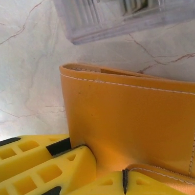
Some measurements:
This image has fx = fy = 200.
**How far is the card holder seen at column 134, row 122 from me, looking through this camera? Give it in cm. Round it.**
9cm.

